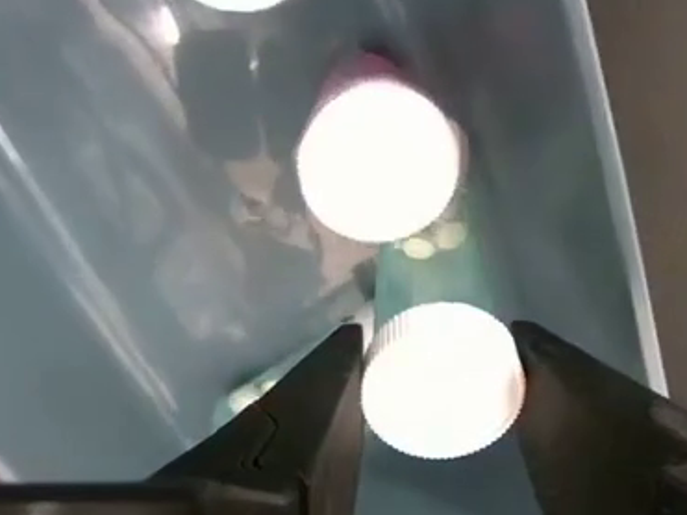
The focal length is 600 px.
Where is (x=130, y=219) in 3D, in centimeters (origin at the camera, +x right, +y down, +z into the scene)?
(-5.8, -1.0, 17.0)

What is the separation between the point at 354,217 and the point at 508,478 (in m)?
0.102

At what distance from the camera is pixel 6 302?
0.527 ft

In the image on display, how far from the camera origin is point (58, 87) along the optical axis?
155 millimetres

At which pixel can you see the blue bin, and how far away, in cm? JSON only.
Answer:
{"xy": [8, 238], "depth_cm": 16.6}

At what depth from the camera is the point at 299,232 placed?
171mm

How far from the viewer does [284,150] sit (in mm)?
161

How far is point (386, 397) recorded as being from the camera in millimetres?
93

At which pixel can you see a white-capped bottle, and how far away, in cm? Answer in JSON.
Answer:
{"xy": [441, 376], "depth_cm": 9.3}

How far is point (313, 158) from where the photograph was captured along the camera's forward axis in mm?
101

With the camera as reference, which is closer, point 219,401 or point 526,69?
point 526,69

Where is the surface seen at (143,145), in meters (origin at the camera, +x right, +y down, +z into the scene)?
(-0.051, -0.029, 0.161)

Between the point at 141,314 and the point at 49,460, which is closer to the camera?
the point at 49,460

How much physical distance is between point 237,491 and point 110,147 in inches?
5.44

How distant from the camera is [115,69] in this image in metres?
0.153

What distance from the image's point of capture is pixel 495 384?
0.305 ft

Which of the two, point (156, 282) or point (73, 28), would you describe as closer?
point (73, 28)

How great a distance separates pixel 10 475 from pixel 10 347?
0.101 ft

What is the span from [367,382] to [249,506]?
0.166 ft
